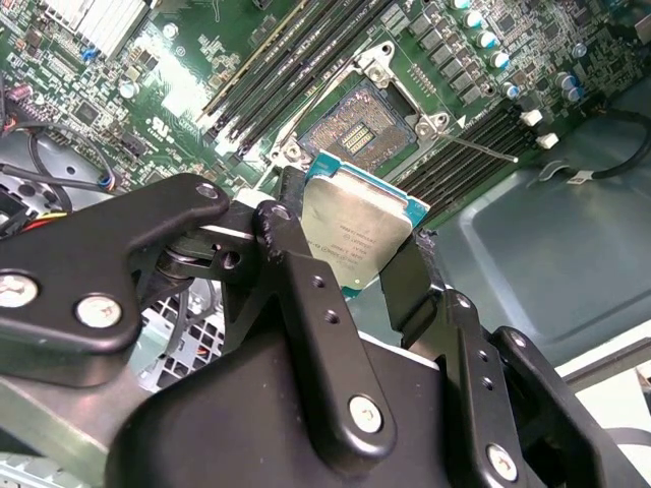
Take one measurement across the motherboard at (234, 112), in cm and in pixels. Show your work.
Physical size ~ 35.6 cm
Edge pixels: (22, 112), (587, 112)
Size in the image = 587 - 22 = 565 px
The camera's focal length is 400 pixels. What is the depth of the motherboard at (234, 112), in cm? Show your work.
Distance = focal length * physical size / size in the image = 400 * 35.6 / 565 = 25.2 cm
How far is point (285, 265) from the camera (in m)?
0.088
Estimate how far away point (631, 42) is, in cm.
22.8
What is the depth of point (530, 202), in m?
0.252
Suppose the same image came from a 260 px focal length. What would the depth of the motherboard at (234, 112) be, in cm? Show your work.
Distance = focal length * physical size / size in the image = 260 * 35.6 / 565 = 16.4 cm
